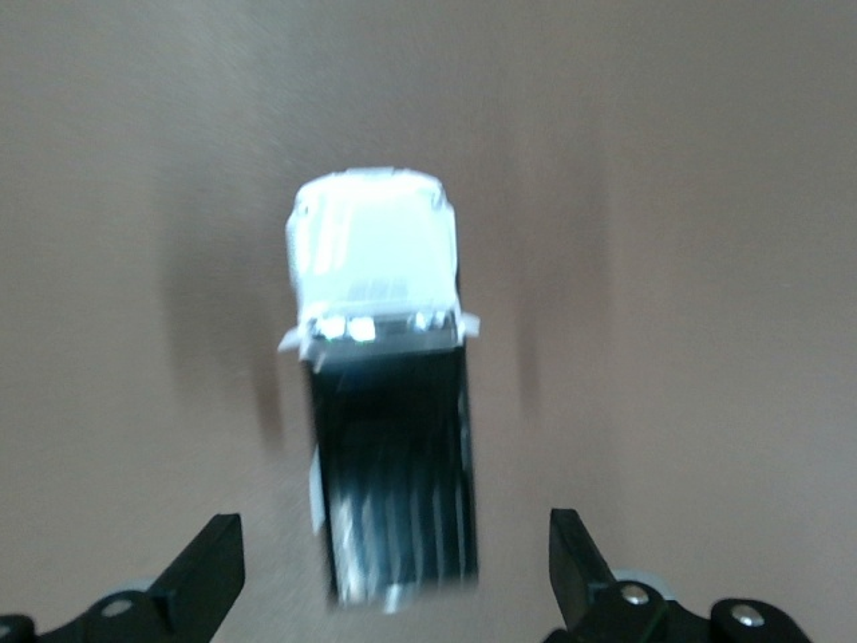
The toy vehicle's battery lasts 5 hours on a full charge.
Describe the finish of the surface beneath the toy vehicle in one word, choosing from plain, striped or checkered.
Plain
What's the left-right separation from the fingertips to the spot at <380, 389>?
0.4 cm to the left
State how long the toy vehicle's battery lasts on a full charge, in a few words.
5 hours
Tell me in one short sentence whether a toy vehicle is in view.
Yes, there is a toy vehicle in view.
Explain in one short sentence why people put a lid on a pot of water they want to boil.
A lid traps heat, so the water boils sooner.
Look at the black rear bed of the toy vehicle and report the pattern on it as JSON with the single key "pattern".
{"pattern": "lengthwise ridges"}
